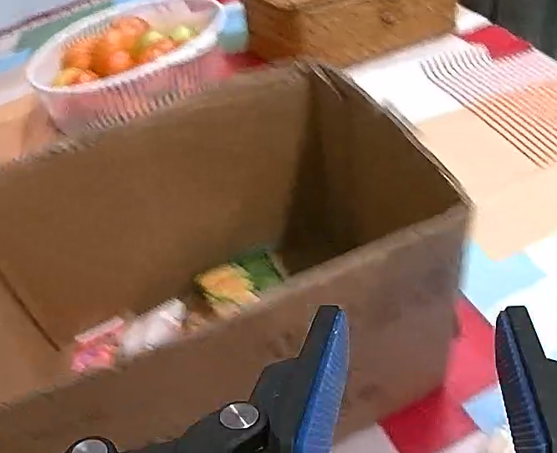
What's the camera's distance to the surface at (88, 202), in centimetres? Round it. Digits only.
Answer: 28
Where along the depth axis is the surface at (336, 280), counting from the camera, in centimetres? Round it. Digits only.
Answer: 17
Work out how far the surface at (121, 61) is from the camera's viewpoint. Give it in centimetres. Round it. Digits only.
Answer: 52
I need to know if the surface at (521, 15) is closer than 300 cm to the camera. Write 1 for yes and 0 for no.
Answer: 1
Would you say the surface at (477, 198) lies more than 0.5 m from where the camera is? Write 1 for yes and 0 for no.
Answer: 0
